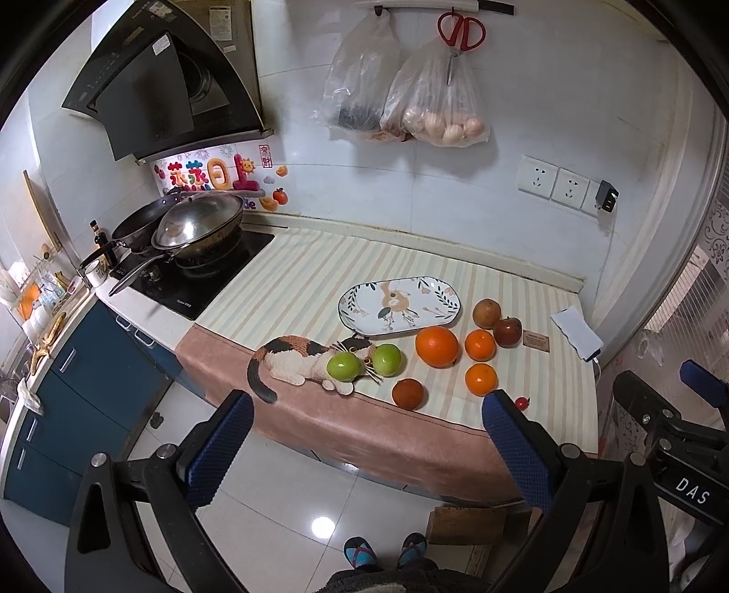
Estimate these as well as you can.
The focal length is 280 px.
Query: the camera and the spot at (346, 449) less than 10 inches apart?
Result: No.
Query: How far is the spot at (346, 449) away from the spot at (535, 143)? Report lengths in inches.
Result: 31.0 inches.
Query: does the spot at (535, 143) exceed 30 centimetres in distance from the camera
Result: Yes.
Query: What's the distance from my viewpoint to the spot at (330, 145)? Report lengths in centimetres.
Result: 67.4 centimetres.
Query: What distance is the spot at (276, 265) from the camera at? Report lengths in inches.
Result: 30.9 inches.
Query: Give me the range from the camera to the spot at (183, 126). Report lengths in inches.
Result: 24.2 inches.
